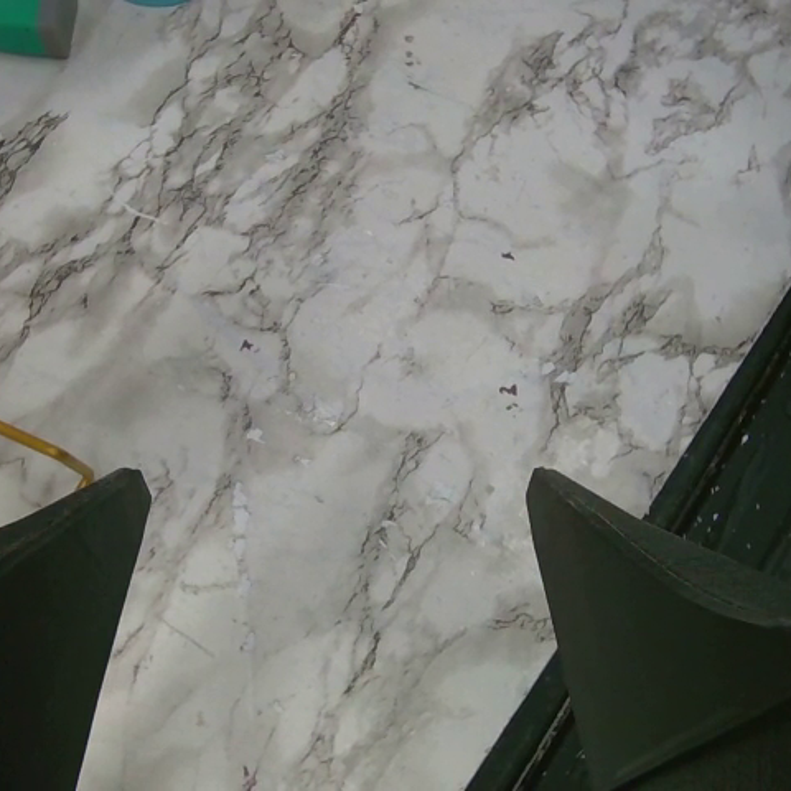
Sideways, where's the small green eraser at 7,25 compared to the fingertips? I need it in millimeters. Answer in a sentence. Lining my fingers up with the small green eraser at 7,25 takes a sideways move of 187 mm to the left.
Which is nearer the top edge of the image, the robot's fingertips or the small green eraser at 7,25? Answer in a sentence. The small green eraser at 7,25 is nearer the top of the image than the robot's fingertips.
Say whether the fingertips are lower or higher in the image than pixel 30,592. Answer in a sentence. The fingertips are higher in the image.
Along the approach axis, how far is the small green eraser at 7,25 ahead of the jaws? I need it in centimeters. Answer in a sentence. Projected onto the approach axis, the distance from the fingertips to the small green eraser at 7,25 comes to 29.7 cm.
